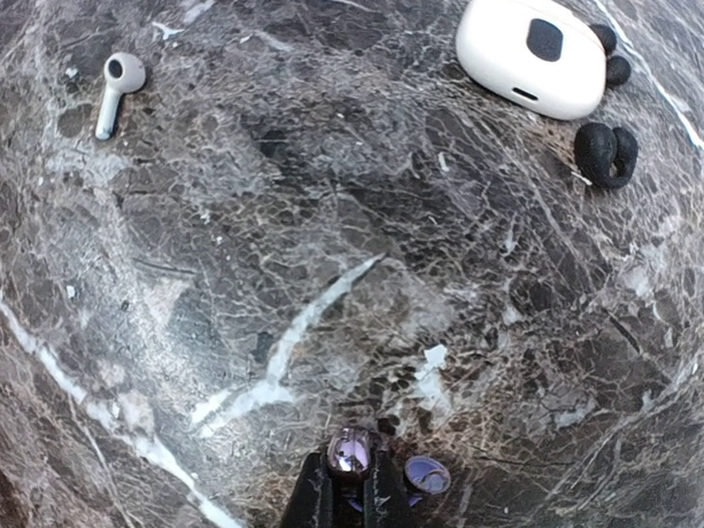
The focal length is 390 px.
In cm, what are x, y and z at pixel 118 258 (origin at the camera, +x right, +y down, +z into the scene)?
(-7.2, -0.2, 10.7)

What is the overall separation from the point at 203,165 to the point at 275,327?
0.055 metres

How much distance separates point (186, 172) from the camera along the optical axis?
4.46 inches

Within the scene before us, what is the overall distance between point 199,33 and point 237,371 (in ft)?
0.405

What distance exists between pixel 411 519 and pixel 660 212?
5.23 inches

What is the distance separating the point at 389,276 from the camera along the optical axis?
0.108 metres

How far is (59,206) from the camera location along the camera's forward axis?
11.1 centimetres

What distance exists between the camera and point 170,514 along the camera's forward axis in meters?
0.092

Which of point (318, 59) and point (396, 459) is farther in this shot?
point (318, 59)

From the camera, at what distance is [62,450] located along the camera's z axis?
9.4cm

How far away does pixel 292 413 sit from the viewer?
0.099 m

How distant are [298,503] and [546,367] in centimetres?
7.8

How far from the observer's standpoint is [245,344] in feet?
0.338

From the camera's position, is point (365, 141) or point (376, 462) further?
point (365, 141)

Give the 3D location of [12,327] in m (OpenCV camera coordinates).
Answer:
(-0.120, 0.022, 0.102)

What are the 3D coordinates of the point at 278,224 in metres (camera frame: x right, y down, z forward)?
(-0.021, -0.011, 0.110)

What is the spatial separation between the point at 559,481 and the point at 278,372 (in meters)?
0.091

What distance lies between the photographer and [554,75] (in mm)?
99

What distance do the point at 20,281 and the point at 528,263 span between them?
0.170 m

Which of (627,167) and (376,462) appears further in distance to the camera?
(627,167)

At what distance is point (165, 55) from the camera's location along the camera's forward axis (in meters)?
0.124
